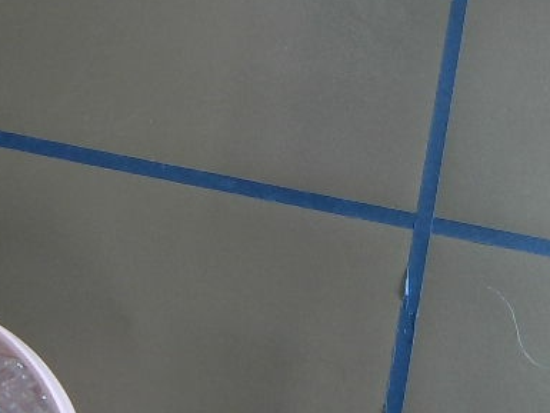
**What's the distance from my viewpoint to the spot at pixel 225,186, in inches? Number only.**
15.9

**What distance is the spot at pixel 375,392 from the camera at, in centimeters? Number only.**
37.9

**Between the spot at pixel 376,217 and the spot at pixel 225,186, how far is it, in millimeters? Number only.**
94

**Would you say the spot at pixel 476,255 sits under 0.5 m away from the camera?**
Yes.

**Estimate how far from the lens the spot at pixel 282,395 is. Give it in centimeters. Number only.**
38.1

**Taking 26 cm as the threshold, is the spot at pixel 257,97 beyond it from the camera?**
Yes.

